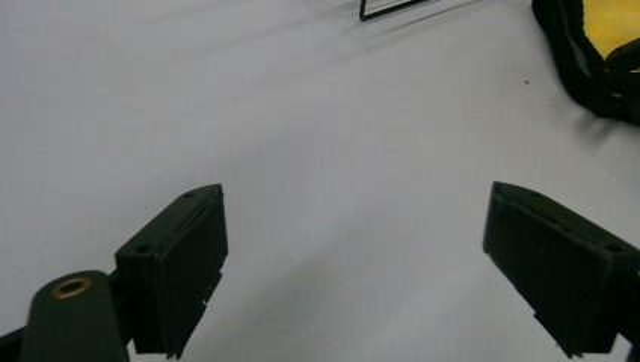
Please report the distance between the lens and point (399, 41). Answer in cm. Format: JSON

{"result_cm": 27.6}

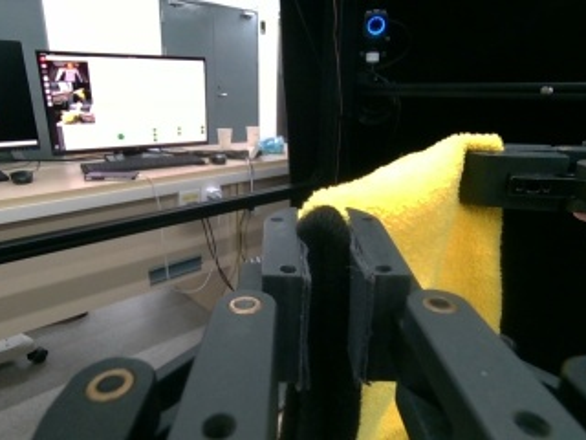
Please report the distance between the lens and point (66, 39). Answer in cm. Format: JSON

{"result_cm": 340.1}

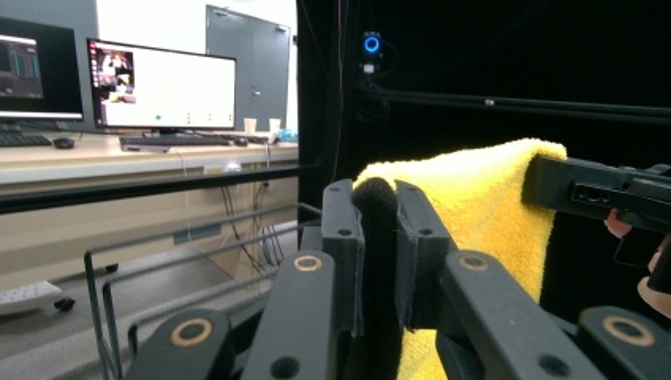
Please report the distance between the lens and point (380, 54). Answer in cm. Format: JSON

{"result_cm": 138.7}

